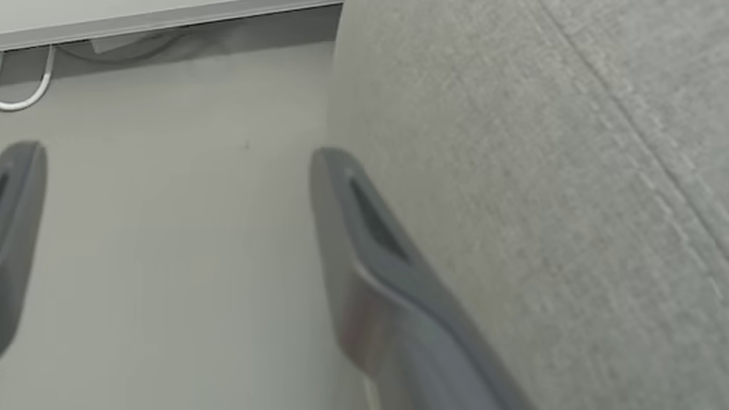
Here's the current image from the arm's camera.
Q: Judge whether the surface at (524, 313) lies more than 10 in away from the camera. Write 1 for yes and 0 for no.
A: 0
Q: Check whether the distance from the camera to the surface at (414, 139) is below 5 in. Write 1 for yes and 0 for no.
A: 0
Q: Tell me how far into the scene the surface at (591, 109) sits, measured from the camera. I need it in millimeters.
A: It's 181 mm away.
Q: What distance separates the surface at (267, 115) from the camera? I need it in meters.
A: 0.646 m.
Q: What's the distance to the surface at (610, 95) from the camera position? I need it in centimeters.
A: Depth: 18.0 cm.
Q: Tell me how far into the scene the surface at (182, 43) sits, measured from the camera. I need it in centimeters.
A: The camera is 71.3 cm from the surface at (182, 43).
